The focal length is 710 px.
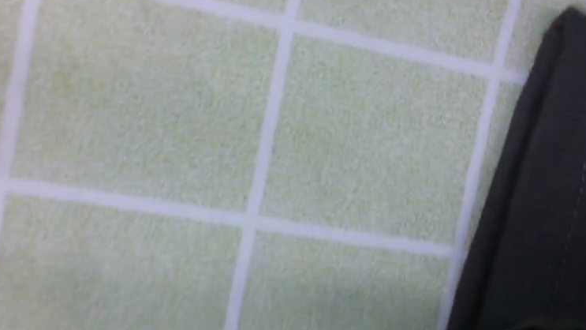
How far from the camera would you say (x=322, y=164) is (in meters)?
0.14

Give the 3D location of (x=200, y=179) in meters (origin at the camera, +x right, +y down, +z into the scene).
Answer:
(-0.018, 0.003, 0.137)

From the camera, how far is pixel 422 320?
0.15 metres

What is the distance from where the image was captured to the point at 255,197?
14.0 centimetres

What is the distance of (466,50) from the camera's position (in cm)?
15.2

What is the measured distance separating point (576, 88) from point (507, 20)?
0.02 m

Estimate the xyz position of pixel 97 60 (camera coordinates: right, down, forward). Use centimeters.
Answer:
(-3.6, -1.9, 13.1)

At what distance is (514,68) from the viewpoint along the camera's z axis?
0.16 metres

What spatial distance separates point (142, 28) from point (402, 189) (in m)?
0.06

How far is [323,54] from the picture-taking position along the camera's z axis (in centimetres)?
14.3

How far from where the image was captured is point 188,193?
13.7cm

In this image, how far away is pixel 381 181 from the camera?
148 millimetres

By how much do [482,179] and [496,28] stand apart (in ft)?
0.10

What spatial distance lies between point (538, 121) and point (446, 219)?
28mm

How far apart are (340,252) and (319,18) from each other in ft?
0.15

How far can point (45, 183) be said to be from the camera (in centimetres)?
12.9

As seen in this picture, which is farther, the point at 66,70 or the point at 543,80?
the point at 543,80

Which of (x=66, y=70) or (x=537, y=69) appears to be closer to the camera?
(x=66, y=70)

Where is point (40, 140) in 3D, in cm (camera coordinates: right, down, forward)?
(-4.6, -0.4, 12.9)

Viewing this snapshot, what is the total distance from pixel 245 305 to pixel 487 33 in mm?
76

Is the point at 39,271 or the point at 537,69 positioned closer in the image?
the point at 39,271
